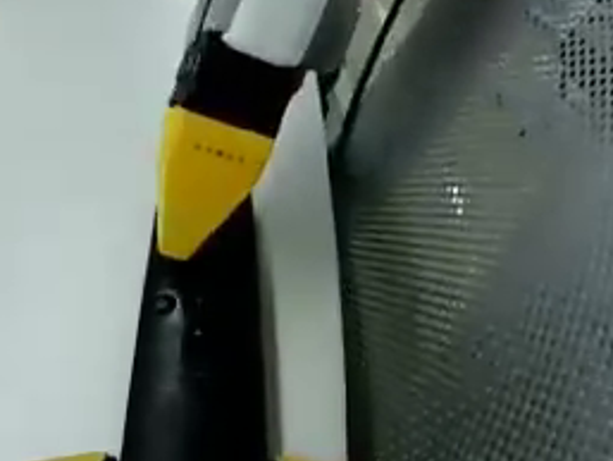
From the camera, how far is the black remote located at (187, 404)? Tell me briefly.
Estimated at 11.4 cm.
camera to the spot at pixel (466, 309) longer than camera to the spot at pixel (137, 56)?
no
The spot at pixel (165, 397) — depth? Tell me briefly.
Roughly 11.5 cm.
